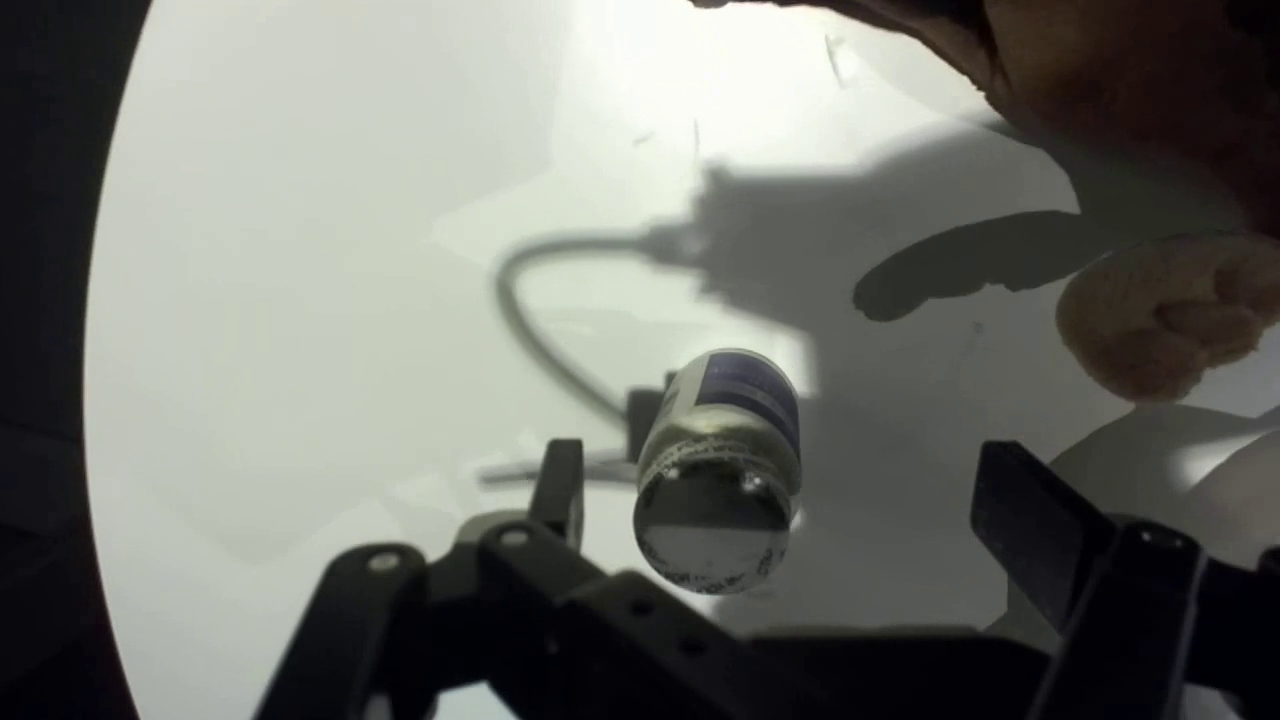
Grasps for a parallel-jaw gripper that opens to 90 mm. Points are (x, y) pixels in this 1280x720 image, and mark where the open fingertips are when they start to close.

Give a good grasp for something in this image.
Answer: [[612, 445], [834, 496]]

